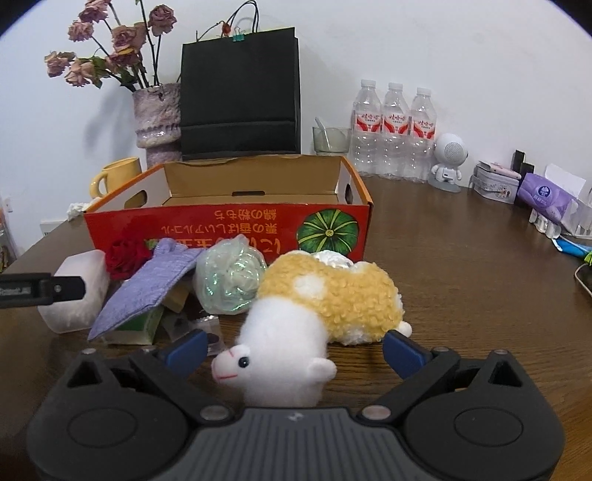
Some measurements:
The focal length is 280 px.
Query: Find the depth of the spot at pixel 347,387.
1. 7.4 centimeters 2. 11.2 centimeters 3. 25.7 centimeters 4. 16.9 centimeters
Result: 4
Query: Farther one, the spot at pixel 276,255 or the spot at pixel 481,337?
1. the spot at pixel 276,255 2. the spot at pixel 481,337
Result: 1
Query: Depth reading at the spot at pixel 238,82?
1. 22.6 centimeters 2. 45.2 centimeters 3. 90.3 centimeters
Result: 2
